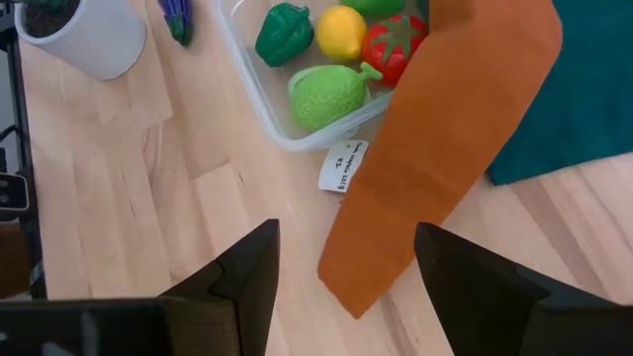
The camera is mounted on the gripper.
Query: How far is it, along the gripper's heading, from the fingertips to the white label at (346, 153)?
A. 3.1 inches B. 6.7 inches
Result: B
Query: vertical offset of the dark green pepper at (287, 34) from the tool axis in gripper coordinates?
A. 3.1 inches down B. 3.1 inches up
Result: B
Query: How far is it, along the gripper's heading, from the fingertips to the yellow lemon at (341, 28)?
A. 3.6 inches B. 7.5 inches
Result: B
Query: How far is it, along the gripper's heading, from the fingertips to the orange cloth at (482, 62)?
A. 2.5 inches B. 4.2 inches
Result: B
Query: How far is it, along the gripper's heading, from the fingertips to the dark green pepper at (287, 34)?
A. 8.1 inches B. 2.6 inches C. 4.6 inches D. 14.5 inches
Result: A
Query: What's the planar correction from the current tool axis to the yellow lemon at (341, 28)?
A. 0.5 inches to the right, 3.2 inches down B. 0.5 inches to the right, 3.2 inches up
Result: B
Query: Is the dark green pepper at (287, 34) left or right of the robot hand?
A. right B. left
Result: B
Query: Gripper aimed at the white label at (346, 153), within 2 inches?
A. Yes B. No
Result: A
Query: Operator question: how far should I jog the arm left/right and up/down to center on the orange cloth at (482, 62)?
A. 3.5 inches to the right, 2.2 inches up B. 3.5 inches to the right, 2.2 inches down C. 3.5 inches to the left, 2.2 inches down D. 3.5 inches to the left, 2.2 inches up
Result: A
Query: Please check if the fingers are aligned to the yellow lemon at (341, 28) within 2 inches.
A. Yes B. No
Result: B
